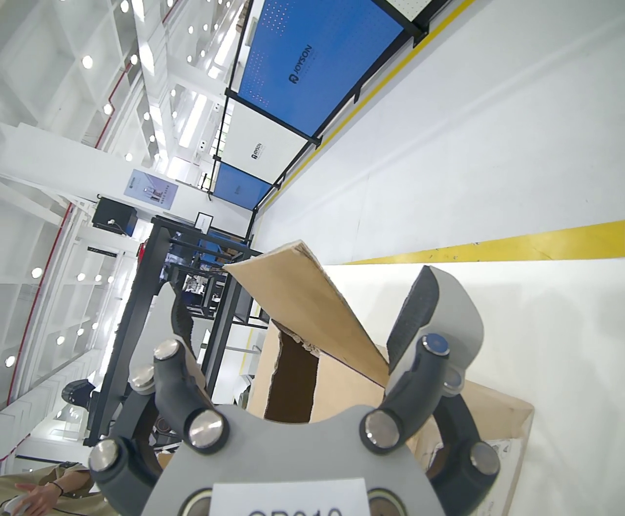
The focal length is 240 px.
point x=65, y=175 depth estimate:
2843 mm.
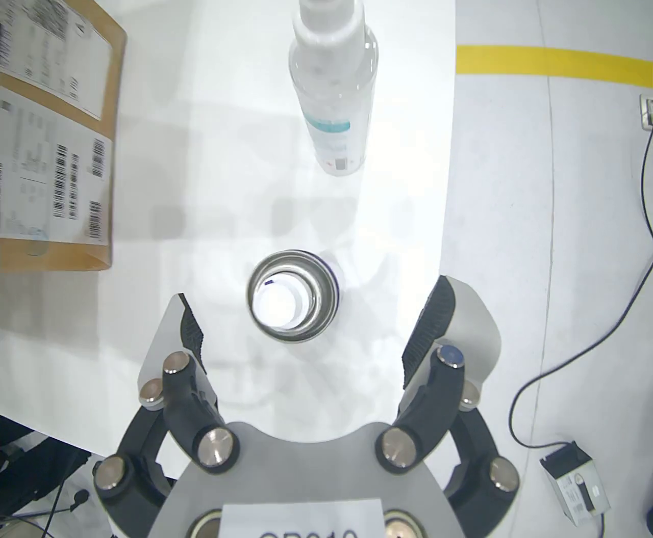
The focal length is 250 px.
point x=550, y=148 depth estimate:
708 mm.
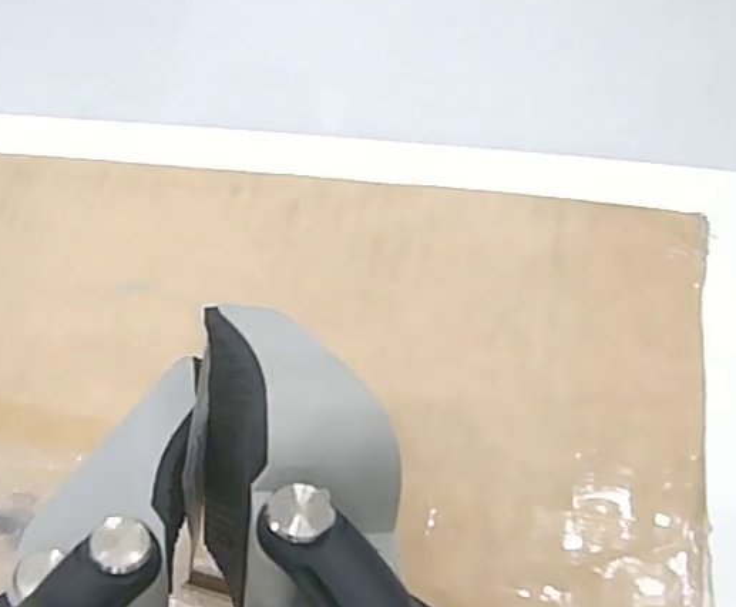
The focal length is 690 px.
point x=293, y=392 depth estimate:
95 mm.
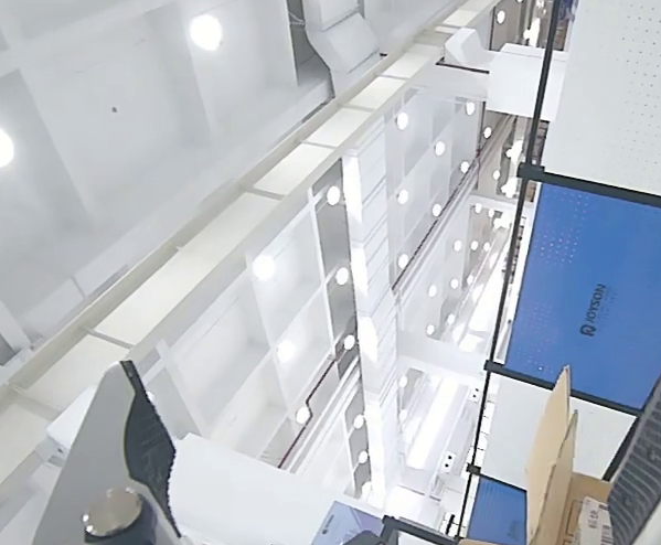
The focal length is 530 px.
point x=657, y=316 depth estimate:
2631 mm.
